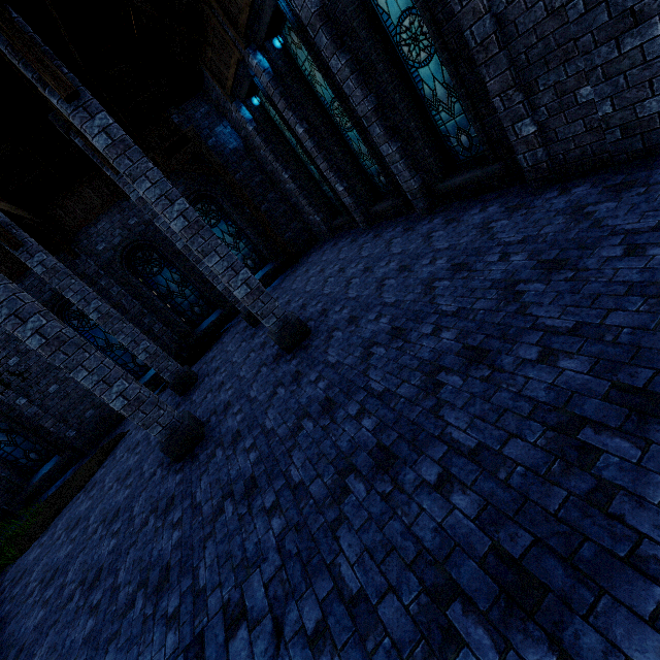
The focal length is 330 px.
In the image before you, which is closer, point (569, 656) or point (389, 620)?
point (569, 656)

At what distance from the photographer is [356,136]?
877 centimetres

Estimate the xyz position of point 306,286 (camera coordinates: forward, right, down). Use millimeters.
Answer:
(10445, -734, -1387)

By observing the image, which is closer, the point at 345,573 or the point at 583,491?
the point at 583,491

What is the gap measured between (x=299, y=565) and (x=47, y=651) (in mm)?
4631

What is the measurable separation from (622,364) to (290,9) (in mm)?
8905

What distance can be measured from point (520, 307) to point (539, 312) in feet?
0.85

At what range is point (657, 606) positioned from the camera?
1619 millimetres

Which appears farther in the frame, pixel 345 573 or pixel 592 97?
pixel 592 97

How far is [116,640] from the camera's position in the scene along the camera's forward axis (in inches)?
154

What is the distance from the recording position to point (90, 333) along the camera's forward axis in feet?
41.1

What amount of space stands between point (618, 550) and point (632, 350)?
152 cm

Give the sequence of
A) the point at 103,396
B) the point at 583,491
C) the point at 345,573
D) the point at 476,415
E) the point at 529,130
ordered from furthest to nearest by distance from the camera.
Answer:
1. the point at 103,396
2. the point at 529,130
3. the point at 476,415
4. the point at 345,573
5. the point at 583,491

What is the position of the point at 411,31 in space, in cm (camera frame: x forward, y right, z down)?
(574, 143, -519)

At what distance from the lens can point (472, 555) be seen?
2.27m

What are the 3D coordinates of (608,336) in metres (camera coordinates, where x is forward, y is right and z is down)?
(2.81, 2.37, 0.06)

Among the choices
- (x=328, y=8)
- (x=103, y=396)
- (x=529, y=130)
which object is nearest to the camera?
(x=529, y=130)

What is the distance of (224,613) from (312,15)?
9.41m

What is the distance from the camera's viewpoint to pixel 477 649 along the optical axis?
6.26 ft

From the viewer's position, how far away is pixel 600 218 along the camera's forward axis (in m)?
3.99

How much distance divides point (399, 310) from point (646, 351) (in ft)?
10.6

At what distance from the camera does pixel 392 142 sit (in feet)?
24.1

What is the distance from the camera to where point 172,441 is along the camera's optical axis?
6.41 metres
